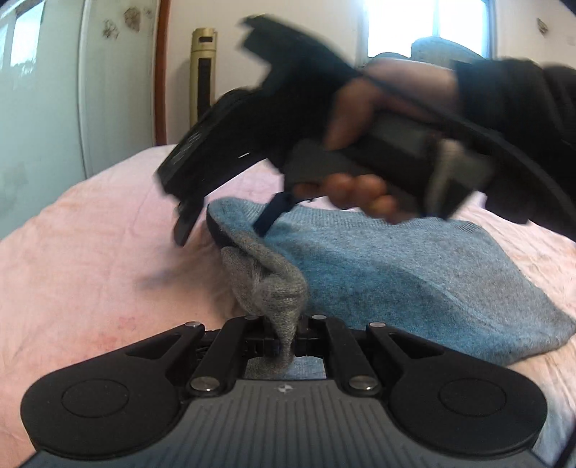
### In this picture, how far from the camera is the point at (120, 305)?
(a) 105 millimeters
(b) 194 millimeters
(b)

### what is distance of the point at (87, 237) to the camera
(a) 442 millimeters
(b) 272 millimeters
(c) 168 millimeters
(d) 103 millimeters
(b)

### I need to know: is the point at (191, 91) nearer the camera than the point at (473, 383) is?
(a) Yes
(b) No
(b)

